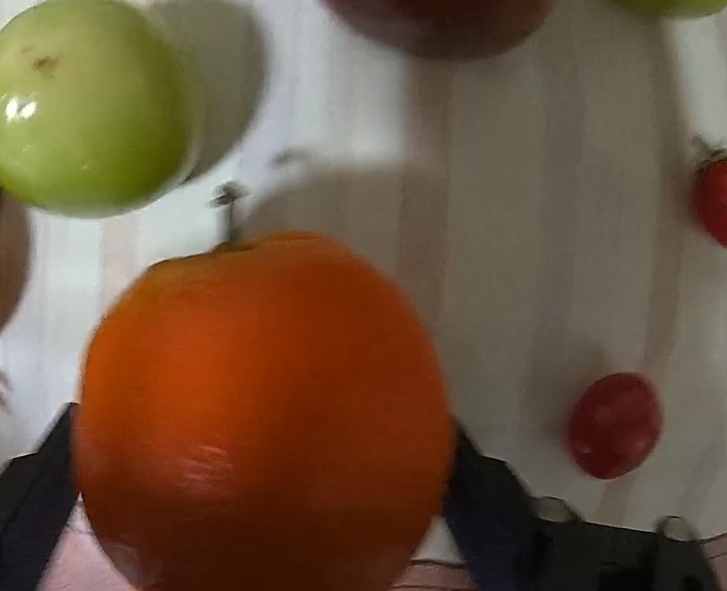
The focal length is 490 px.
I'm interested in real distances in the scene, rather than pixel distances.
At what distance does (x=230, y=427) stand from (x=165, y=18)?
12.0cm

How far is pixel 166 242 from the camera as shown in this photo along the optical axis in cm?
12.5

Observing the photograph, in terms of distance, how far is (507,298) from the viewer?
0.422 ft

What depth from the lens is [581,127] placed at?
0.407ft

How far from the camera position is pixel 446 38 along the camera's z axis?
10.0cm

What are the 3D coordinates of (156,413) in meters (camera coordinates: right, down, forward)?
(-0.029, 0.017, 0.063)

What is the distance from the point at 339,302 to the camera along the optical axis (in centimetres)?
7.5

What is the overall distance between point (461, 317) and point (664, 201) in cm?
7.6

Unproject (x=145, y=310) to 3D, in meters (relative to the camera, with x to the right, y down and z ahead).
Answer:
(-0.034, 0.002, 0.070)

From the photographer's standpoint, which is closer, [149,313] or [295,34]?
[149,313]

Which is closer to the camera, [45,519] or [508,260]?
[45,519]

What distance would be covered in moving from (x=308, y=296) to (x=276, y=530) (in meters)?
0.035

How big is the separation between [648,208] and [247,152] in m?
0.119

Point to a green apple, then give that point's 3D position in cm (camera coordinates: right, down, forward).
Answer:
(82,105), at (-4.9, -3.5, 7.2)

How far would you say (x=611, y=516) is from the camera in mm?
137

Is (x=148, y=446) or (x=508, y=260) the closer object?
(x=148, y=446)

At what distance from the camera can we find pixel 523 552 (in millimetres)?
71

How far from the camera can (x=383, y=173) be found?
4.89 inches

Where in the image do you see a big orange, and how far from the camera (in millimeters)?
[262,422], 64 millimeters
